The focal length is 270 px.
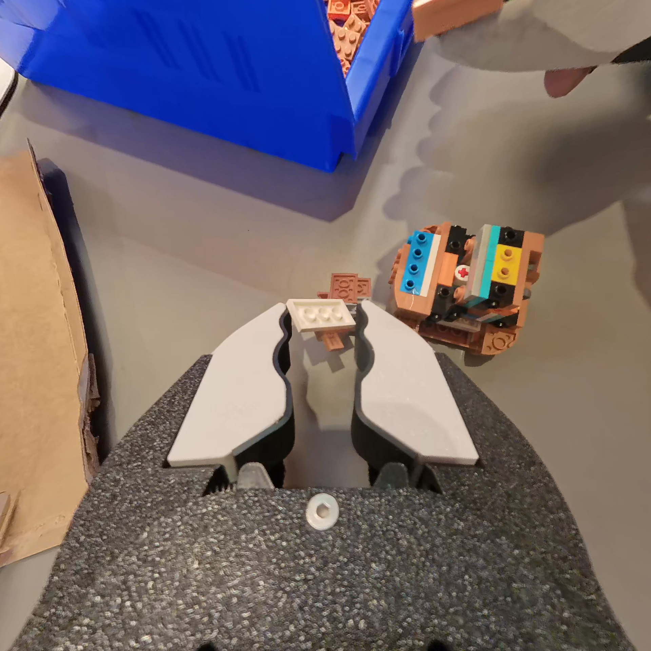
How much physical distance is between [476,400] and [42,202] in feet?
0.874

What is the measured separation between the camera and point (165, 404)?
0.075m

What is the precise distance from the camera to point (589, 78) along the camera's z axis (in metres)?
0.184

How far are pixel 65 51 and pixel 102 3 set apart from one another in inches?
2.90

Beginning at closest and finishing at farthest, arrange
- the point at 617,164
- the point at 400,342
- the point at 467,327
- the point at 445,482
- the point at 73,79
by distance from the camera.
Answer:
the point at 445,482, the point at 400,342, the point at 467,327, the point at 617,164, the point at 73,79

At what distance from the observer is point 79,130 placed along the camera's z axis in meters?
0.207

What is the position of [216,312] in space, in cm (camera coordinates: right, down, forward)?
(-7.0, -0.8, 17.5)

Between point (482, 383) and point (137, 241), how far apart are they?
238mm

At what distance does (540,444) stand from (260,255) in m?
0.196

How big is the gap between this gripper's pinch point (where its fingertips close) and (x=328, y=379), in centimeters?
4.5

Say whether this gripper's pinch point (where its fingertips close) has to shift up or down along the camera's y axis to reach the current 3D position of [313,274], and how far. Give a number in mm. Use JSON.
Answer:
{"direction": "up", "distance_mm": 23}

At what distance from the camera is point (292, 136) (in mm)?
162

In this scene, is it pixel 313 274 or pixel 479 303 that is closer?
pixel 479 303

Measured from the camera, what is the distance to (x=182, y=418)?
71 millimetres

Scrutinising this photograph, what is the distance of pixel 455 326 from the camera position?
0.149 m

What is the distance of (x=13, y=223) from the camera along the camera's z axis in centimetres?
18.9

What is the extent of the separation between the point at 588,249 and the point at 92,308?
1.035 feet

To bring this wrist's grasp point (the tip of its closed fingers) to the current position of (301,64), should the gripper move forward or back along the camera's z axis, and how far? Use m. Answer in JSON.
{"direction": "back", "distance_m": 0.031}

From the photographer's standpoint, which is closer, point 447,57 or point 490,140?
point 447,57

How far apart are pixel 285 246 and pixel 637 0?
15.5 centimetres

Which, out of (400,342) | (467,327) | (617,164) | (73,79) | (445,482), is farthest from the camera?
(73,79)

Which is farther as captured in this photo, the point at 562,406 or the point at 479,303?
the point at 562,406

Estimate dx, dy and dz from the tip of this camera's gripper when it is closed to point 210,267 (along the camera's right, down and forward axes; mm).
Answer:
(-75, -29, 37)

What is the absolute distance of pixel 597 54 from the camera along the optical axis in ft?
0.248

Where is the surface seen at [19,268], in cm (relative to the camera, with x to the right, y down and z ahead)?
(-20.6, -3.9, 18.4)

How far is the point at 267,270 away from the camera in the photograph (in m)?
0.177

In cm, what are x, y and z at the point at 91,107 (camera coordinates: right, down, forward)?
(-18.0, -16.8, 21.0)
